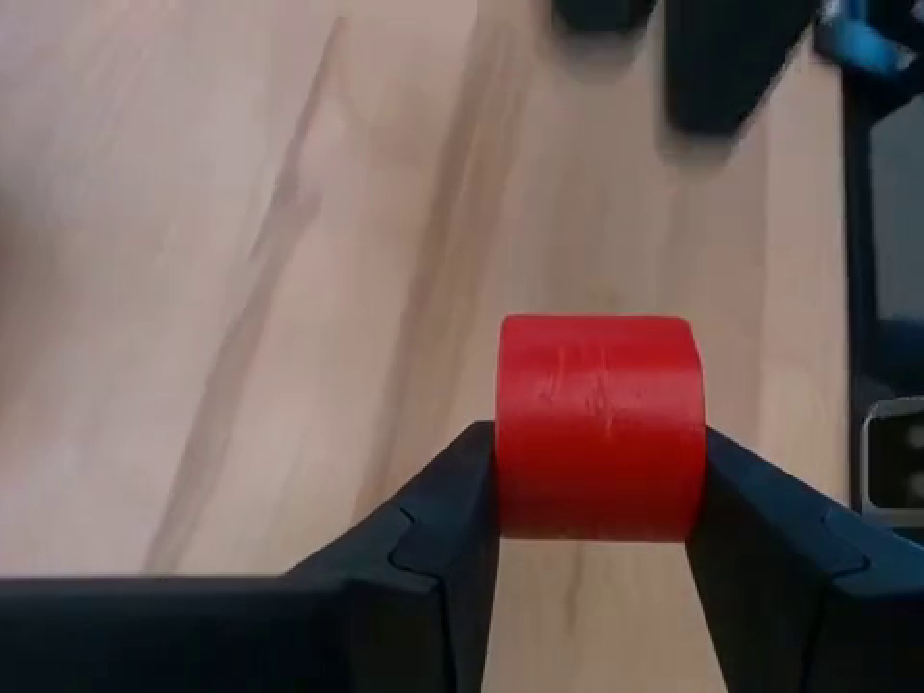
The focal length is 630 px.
The red cylinder lies at roughly 9 centimeters from the camera.
The red cylinder is approximately 3 centimeters in width.
